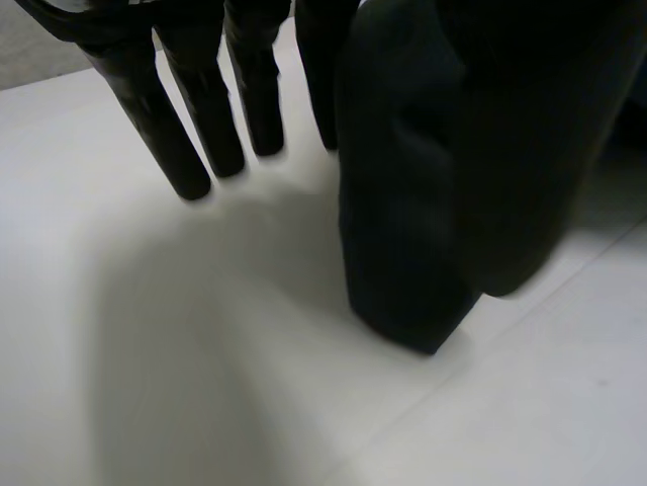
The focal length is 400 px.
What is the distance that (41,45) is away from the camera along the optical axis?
44.6cm

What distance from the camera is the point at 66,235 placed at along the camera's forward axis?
298 mm

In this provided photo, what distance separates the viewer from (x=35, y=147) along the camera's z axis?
1.182 ft

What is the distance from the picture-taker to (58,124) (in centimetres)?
38.3

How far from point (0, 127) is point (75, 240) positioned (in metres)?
0.18

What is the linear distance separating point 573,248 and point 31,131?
0.48 m

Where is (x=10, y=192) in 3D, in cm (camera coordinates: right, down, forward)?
(-25.9, -4.4, 32.4)

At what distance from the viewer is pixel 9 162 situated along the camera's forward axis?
34.7cm

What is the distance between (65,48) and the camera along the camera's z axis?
0.46 meters

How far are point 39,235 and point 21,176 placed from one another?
0.259ft

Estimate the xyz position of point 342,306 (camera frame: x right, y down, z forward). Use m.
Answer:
(0.012, 0.039, 0.259)

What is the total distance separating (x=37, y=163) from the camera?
1.139 feet

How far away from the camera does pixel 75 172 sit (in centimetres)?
34.2

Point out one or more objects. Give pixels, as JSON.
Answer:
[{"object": "cloth", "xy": [435, 203]}]
